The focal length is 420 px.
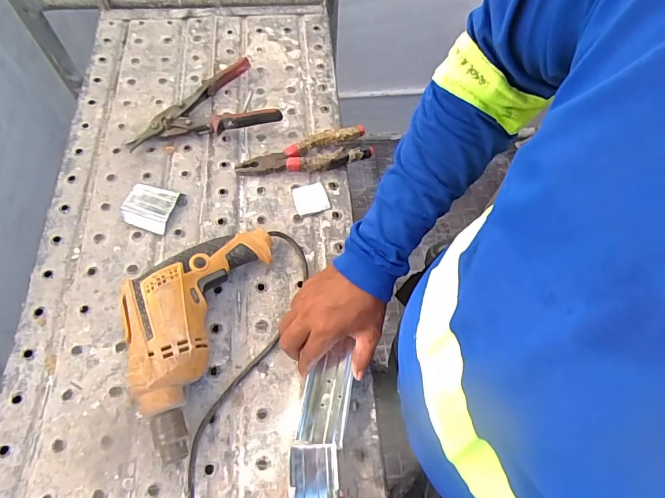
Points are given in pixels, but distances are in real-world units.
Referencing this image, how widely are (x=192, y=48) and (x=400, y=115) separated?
3.349 ft

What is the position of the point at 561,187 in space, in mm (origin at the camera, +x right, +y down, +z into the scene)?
(112, -30, 207)

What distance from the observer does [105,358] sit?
18.96 inches

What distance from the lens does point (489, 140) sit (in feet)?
1.25

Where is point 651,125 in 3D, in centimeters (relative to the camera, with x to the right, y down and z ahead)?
(12.4, -4.8, 16.4)

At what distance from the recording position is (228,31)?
0.75m

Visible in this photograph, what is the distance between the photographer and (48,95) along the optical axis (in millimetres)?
1037

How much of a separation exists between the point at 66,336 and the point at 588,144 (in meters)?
0.55

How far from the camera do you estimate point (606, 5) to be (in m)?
0.20

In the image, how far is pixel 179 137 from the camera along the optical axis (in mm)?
632

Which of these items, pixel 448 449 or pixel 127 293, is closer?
pixel 448 449

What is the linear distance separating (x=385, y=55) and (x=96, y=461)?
135.5 cm

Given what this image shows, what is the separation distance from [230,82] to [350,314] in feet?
1.54

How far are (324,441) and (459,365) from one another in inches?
9.40

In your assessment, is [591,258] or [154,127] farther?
[154,127]

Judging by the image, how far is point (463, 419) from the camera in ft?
0.85

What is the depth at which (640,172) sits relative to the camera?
0.550 feet

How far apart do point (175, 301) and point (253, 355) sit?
10.9cm

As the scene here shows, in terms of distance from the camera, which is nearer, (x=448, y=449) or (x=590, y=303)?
(x=590, y=303)

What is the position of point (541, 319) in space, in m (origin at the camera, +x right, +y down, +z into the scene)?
(0.108, 0.036, 0.217)

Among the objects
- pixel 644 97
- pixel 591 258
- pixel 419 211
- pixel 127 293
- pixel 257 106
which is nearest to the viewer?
pixel 644 97

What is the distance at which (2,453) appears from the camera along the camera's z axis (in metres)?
0.43

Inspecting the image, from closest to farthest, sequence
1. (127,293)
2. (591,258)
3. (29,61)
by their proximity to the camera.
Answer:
(591,258) < (127,293) < (29,61)
